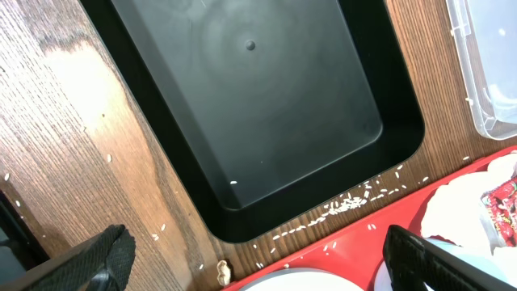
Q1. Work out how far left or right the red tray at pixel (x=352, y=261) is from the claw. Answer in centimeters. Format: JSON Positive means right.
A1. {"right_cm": 9.5}

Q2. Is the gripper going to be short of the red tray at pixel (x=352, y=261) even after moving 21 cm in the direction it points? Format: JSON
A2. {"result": false}

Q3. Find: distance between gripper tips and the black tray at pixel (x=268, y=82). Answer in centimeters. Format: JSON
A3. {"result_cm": 15.4}

